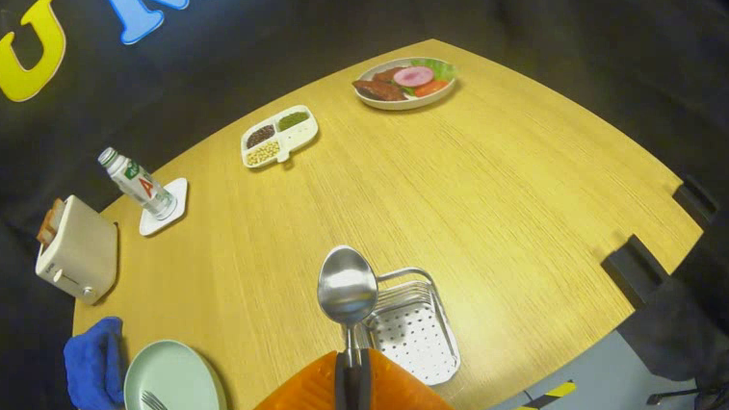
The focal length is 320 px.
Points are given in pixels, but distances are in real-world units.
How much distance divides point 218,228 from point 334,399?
47.7 centimetres

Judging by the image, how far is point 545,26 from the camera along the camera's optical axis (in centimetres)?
53.1

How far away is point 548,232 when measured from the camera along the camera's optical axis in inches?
11.95

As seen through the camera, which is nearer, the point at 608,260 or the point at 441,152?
the point at 608,260

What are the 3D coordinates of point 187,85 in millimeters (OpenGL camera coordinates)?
(-423, 346, -629)

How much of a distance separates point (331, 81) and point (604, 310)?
2.530ft

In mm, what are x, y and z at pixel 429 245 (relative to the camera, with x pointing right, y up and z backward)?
(73, -52, -347)

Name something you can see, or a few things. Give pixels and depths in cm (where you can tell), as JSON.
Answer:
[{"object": "wire cutlery holder", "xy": [417, 334]}, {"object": "spoon", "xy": [348, 289]}, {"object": "blue cloth", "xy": [94, 366]}, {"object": "wooden table", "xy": [503, 190], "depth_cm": 36.8}, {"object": "pale green plate", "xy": [188, 382], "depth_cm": 29.5}]

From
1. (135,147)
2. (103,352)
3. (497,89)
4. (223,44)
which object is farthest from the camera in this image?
(135,147)

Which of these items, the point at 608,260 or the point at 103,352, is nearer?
the point at 608,260

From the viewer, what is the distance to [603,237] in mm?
271

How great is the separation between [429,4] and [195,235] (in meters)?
0.848

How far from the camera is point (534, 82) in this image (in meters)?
0.514

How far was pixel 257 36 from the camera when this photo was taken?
0.612 m

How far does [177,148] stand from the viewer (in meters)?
0.737

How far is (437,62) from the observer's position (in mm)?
580

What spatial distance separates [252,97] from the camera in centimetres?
72.5

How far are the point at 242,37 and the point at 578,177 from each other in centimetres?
73.6
